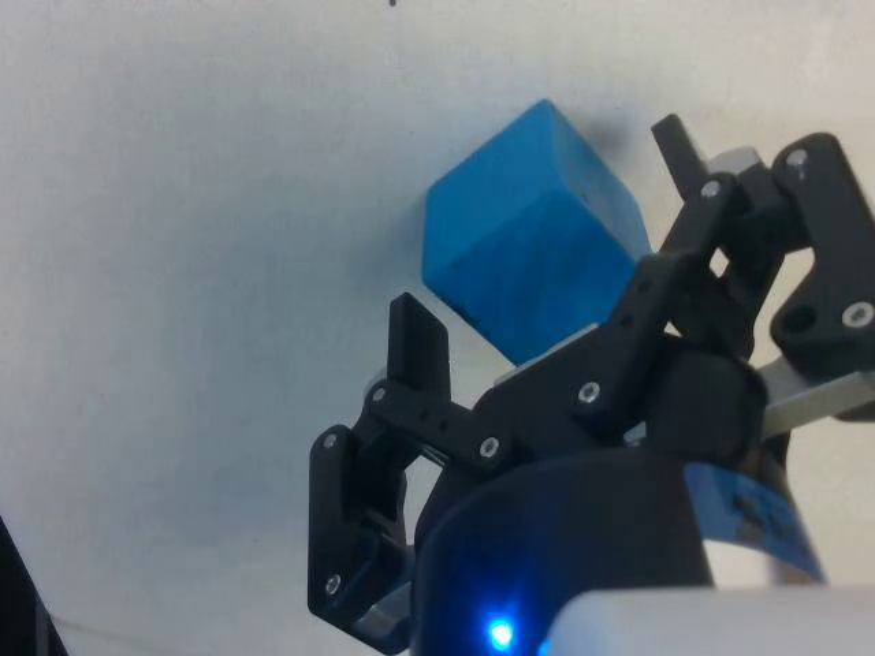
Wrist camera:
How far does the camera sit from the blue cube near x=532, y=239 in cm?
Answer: 22.2
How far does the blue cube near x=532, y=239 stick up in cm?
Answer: 5.0
